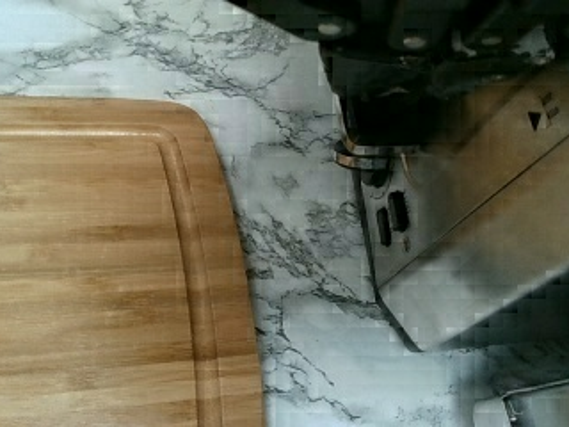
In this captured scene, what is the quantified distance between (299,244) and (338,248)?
2.0 centimetres

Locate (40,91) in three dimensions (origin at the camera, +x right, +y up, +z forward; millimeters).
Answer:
(-123, 61, 278)

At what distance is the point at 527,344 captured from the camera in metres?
0.27

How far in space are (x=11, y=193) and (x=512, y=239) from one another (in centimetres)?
19.7

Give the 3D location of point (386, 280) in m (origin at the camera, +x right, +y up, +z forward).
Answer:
(0.042, -0.028, 0.228)

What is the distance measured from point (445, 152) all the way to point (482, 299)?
0.05m

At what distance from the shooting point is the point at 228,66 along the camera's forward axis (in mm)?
306

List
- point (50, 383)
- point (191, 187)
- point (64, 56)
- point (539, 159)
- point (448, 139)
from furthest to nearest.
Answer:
point (64, 56) > point (191, 187) > point (50, 383) > point (448, 139) > point (539, 159)

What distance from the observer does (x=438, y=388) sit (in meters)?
0.25

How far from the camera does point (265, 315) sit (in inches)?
9.95

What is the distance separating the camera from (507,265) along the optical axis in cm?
16.5

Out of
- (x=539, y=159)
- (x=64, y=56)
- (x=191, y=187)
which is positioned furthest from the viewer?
(x=64, y=56)

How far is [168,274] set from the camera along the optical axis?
23.3 centimetres

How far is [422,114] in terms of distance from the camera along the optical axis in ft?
0.62

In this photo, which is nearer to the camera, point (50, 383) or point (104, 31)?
point (50, 383)

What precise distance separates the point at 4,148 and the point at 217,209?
96 millimetres

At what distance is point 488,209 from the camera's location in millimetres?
160

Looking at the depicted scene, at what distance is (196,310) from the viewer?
9.10 inches

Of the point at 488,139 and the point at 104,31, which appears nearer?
the point at 488,139

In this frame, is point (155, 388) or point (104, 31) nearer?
point (155, 388)

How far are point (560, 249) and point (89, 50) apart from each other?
0.818 feet

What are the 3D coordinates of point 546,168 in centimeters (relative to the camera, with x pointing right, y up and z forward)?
(6.6, 1.1, 13.7)

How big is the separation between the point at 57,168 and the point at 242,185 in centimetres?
8.6
